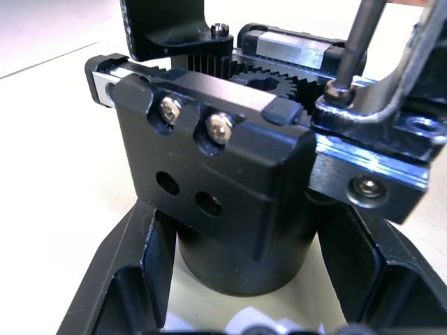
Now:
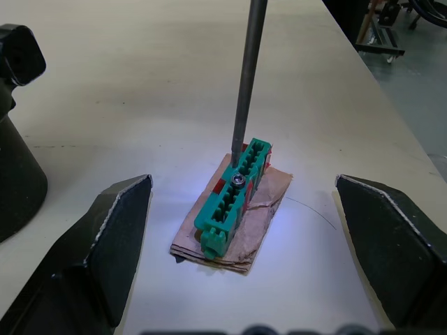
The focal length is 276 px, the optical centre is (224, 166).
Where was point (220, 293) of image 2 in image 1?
out of view
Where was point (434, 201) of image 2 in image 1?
out of view
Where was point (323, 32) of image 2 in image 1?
out of view
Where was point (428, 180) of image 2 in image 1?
out of view
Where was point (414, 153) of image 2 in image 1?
out of view
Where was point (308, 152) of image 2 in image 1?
out of view
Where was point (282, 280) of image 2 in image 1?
out of view
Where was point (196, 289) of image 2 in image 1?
out of view
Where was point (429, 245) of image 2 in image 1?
on the gripper
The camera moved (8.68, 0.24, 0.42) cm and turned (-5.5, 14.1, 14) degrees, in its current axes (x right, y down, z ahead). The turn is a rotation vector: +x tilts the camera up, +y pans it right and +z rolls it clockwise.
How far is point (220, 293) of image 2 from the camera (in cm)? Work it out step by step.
In image 1: out of view, so can't triangulate
Depth by eye: about 8.6 cm
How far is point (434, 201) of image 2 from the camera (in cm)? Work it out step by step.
In image 1: out of view, so can't triangulate
Depth by eye: about 11.1 cm
